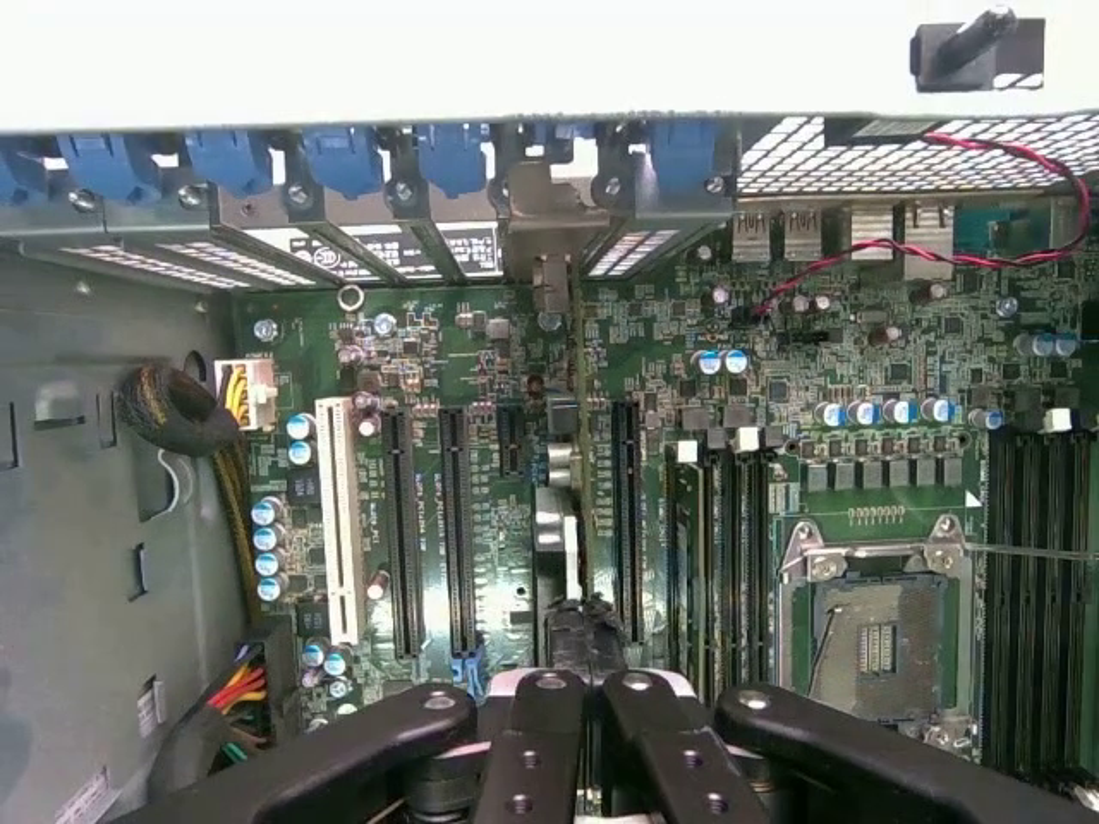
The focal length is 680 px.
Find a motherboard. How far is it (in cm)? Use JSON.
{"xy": [787, 479], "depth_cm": 25.1}
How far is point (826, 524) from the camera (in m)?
0.25
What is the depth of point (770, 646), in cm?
25.5
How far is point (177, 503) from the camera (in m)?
0.21
